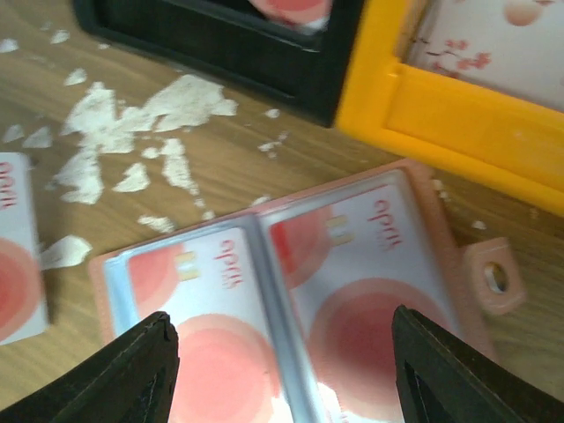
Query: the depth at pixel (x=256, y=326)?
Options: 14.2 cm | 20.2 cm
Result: 14.2 cm
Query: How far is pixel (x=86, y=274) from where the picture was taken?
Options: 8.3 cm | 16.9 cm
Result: 16.9 cm
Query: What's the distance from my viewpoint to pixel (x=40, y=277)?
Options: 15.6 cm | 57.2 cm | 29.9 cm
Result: 15.6 cm
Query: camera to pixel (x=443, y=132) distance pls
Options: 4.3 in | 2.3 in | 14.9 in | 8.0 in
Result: 4.3 in
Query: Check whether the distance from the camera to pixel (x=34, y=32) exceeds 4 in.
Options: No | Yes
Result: Yes
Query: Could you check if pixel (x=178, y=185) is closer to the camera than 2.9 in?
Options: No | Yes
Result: No
